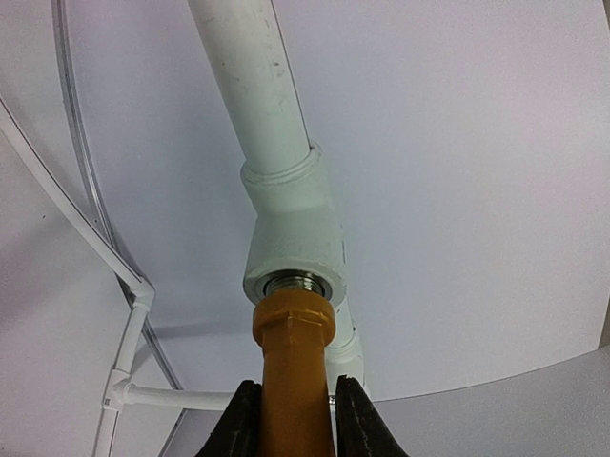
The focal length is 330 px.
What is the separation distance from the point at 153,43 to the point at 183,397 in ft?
1.747

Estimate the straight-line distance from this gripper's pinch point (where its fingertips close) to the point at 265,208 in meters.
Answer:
0.067

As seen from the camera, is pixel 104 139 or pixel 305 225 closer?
pixel 305 225

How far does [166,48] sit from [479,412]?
0.825m

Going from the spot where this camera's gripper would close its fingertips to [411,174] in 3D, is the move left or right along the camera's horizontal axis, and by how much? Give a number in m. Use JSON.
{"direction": "right", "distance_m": 0.156}

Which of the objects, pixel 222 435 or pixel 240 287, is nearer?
pixel 222 435

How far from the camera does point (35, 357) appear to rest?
12.18 inches

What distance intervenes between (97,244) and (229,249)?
0.706 feet

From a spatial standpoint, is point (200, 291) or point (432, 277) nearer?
point (432, 277)

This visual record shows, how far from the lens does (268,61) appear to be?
0.295ft

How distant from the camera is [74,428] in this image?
1.092 feet

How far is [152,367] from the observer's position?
55.3 cm

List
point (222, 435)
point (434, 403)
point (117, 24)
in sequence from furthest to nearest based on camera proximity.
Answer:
1. point (434, 403)
2. point (117, 24)
3. point (222, 435)

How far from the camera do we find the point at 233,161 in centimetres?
46.6

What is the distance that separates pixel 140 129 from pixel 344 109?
31.8 cm

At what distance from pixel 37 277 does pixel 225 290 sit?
1.000ft

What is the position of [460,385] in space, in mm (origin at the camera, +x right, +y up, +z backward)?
(324, -311, -552)

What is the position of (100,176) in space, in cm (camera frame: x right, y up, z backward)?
(-34.8, 9.3, -50.2)

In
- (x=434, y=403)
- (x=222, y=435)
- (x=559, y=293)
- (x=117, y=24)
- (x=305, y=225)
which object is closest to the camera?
(x=222, y=435)

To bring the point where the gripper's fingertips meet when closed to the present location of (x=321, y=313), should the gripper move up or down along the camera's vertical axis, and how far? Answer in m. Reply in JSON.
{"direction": "up", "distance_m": 0.025}

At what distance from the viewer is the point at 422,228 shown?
46.2 cm

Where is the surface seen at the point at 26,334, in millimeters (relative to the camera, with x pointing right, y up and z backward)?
(-348, -134, -304)

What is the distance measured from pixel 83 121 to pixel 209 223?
11.79 inches

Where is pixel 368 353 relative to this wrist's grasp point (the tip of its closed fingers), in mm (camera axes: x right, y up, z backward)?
(122, -170, -455)

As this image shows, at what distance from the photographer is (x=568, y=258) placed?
0.439 metres

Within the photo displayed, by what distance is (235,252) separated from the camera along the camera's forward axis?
1.690 ft

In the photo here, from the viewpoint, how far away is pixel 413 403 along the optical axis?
562 millimetres
